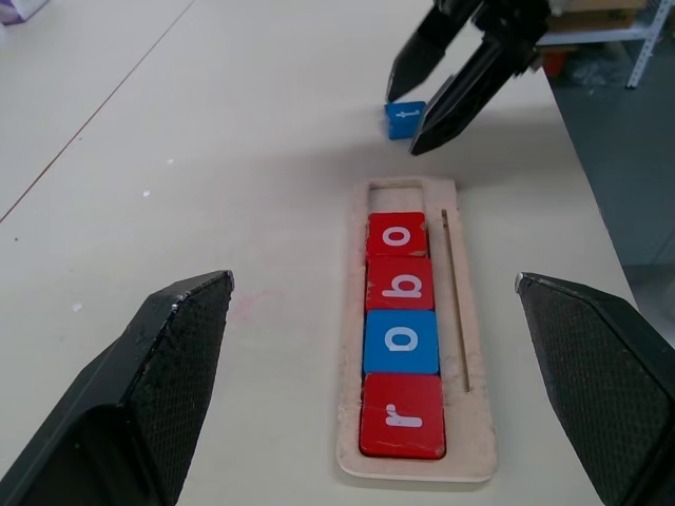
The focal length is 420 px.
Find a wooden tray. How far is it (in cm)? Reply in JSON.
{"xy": [469, 461], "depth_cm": 14.4}
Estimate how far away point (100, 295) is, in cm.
21.0
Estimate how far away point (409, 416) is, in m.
0.152
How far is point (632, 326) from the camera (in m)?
0.069
